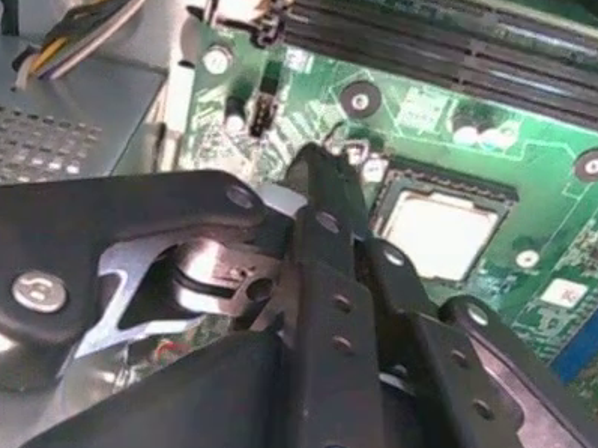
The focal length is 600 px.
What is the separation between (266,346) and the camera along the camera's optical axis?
0.08 meters

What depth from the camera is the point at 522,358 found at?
0.10 meters

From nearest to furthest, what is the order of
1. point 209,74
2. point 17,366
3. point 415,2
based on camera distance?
point 17,366 < point 415,2 < point 209,74

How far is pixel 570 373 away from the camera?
23.0cm

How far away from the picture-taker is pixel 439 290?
0.22 m

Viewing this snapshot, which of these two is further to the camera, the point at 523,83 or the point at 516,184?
the point at 516,184

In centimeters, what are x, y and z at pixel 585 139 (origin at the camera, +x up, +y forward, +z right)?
(2.5, 18.1, 8.5)

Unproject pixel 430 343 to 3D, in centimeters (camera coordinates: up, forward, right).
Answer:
(-1.8, 9.0, 2.0)

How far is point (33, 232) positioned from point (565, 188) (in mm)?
167

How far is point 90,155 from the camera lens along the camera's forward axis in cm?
14.4

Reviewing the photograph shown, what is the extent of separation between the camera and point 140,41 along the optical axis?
0.591ft

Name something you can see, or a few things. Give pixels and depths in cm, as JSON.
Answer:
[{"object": "cpu", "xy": [440, 235], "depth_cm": 19.8}]

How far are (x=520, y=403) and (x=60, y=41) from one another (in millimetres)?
140

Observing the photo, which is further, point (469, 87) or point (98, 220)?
point (469, 87)

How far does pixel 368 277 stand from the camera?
0.363 ft

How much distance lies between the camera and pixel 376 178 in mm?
190

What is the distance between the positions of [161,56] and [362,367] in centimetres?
13.7
